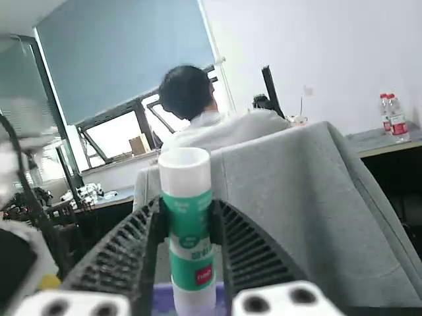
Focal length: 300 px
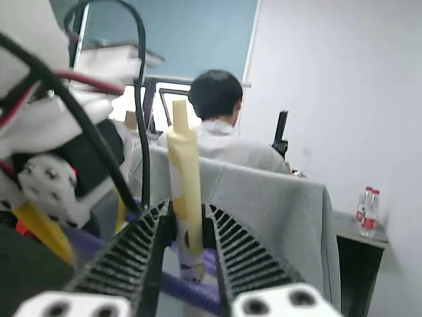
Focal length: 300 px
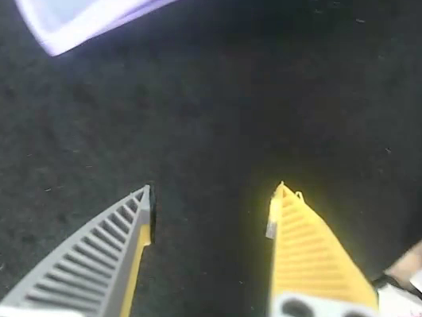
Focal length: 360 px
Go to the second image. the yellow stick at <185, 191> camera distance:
0.12 m
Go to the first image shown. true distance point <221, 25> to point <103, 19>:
1.17 m
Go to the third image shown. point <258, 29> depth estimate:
0.22 m
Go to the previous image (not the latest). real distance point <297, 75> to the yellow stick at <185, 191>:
2.09 m
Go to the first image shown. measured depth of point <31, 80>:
2.92 m
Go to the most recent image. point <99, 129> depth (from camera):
0.23 m
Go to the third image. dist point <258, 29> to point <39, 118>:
0.15 m
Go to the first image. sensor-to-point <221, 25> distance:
2.13 m
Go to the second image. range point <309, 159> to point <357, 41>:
0.79 m
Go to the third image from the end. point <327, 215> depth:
0.53 m
